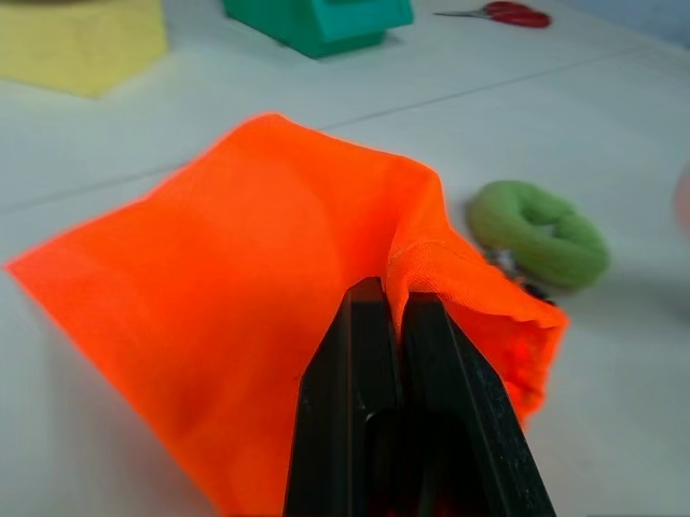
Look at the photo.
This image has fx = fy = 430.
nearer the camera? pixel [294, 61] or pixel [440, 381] Pixel [440, 381], it seems.
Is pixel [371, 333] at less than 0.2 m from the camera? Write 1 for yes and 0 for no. 1
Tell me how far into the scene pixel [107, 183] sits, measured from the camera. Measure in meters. Estimated at 0.226 m.
